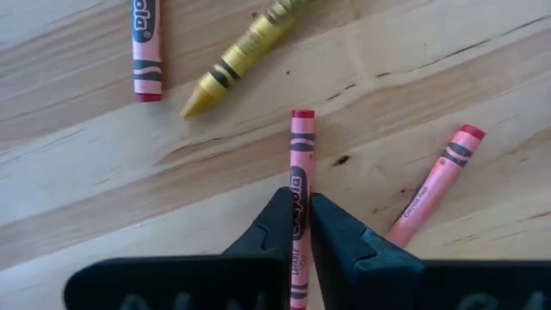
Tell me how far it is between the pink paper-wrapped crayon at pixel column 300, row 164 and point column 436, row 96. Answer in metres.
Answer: 0.056 metres.
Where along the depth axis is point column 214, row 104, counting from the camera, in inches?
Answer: 4.0 inches.
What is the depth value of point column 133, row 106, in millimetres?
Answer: 100 millimetres.
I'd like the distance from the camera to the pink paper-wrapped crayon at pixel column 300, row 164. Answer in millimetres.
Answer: 101 millimetres.
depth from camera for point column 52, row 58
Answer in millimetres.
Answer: 95 millimetres.
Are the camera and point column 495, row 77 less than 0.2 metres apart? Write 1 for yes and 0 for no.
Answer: 1
